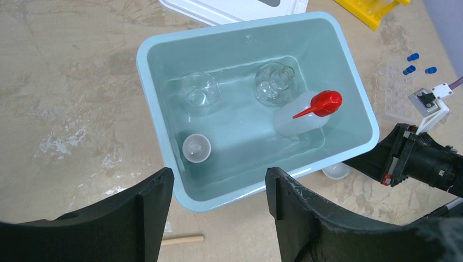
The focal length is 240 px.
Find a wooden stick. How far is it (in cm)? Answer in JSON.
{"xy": [193, 238], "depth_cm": 37.5}
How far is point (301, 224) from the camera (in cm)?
8.5
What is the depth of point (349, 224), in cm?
6.4
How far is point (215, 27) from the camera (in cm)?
29.7
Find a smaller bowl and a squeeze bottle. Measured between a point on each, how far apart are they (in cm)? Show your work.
Smaller bowl: pixel (196, 148), depth ≈ 37.3 cm
Squeeze bottle: pixel (312, 103), depth ≈ 33.8 cm
Gap in the image plane ≈ 18.5 cm
Depth gap = 37.3 - 33.8 = 3.5 cm
Distance = √(gap in the image plane² + depth gap²) = √(18.5² + 3.5²) = 18.8 cm
